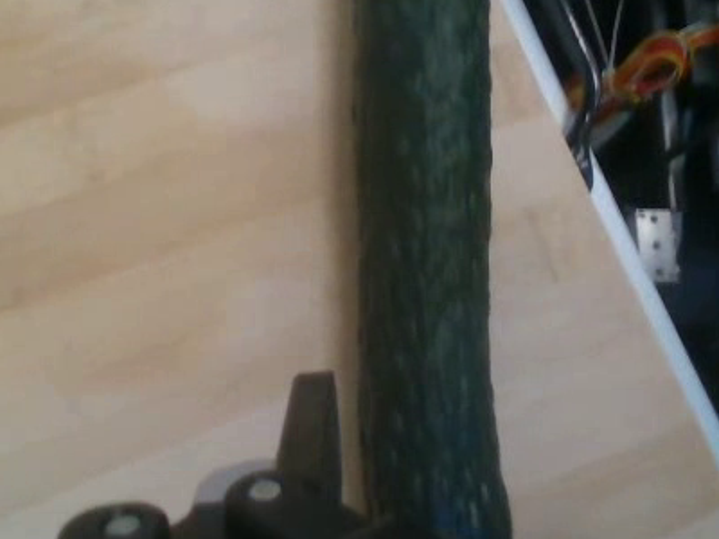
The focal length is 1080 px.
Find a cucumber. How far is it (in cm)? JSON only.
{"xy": [428, 432], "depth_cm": 26.2}
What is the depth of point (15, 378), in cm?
28.5
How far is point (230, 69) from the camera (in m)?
0.312
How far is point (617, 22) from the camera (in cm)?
69.3
